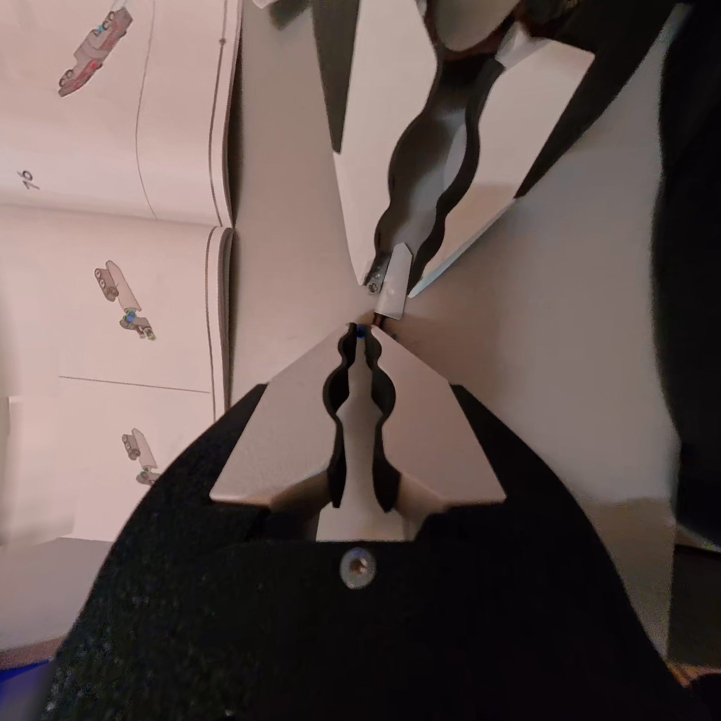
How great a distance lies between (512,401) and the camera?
0.178 m

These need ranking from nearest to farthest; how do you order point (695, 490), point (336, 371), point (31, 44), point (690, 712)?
point (690, 712) → point (336, 371) → point (31, 44) → point (695, 490)

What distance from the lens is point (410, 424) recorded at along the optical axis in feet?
0.271

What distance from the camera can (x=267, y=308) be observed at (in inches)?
6.73

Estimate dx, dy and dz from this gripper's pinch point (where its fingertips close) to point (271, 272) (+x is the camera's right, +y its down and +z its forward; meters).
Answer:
(-0.050, -0.034, 0.015)

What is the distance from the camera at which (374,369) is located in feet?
0.344

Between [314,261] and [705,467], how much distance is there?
0.806 feet

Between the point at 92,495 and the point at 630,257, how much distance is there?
34.2cm

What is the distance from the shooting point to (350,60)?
3.52 inches

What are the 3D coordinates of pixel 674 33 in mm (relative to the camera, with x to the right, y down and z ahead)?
(155, -161, 149)

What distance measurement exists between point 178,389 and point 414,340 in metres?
0.138

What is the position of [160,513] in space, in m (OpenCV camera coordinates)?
(-0.041, 0.031, 0.062)

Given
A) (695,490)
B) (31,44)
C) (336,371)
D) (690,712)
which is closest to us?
(690,712)

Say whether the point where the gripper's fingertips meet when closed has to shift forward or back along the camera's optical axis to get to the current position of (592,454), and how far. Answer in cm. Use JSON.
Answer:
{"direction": "forward", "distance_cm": 2.9}

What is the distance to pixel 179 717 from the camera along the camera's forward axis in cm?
3.6

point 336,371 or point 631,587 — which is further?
point 631,587

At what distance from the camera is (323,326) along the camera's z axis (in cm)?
17.2

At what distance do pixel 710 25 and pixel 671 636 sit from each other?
0.390m

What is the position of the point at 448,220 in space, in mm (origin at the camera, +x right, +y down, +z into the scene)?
(36, -57, 123)

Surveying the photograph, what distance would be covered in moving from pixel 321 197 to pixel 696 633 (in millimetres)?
416

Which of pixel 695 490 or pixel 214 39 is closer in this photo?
pixel 214 39

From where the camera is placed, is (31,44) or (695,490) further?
(695,490)

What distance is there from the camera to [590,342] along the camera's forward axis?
172 mm

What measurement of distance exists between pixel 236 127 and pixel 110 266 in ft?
0.313

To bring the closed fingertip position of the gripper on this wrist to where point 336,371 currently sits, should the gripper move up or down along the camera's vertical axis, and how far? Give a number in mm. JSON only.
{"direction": "down", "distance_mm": 18}

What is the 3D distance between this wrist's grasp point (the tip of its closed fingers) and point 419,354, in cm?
4.2

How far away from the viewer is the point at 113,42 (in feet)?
0.480
